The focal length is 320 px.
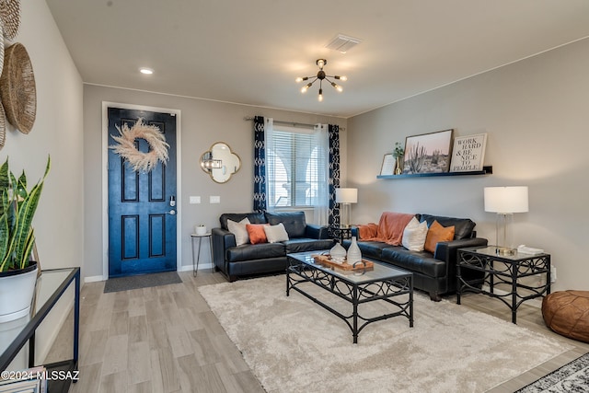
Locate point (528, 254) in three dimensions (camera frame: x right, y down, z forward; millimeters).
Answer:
(2334, 578, 3172)

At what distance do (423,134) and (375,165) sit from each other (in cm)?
113

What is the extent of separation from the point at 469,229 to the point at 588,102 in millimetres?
1704

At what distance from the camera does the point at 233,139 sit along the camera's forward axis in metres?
5.33

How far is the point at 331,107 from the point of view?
560 centimetres

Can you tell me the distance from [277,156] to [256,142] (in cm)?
50

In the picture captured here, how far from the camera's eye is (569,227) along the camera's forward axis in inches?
125

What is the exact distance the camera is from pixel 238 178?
17.6ft

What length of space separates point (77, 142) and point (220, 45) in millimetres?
2174

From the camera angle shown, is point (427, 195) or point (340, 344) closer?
point (340, 344)

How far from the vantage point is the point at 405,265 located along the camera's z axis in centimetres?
387

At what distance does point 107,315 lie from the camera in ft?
10.5

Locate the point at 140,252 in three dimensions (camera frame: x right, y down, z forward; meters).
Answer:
(-2.27, 0.83, 4.70)

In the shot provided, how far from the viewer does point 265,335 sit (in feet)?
8.90

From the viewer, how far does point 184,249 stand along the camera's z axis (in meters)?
4.99

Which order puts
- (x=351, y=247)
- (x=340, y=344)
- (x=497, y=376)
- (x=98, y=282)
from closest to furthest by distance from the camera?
1. (x=497, y=376)
2. (x=340, y=344)
3. (x=351, y=247)
4. (x=98, y=282)

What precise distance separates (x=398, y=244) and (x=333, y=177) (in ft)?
7.09

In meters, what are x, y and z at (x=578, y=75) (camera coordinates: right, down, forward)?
(2.78, -1.19, 3.12)

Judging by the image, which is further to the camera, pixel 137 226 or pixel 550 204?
pixel 137 226

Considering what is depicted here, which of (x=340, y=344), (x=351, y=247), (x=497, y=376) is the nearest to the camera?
(x=497, y=376)

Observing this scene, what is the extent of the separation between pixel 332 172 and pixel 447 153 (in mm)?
2293

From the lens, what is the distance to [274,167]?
569 cm

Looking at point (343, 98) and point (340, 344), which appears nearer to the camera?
point (340, 344)
